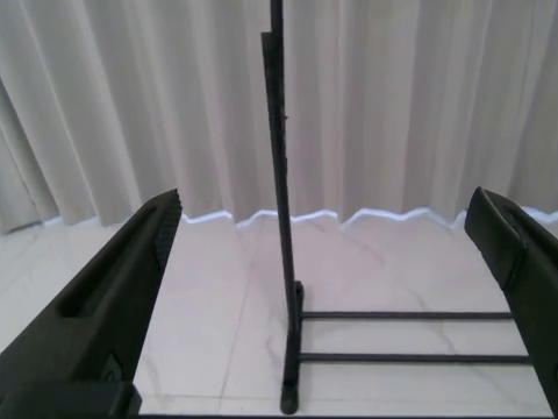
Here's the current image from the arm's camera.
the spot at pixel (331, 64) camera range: 124.9 centimetres
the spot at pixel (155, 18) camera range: 122.6 centimetres
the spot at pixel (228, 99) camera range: 134.2 centimetres
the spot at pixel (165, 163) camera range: 149.9 centimetres
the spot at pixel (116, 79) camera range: 131.7 centimetres
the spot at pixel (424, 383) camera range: 87.3 centimetres
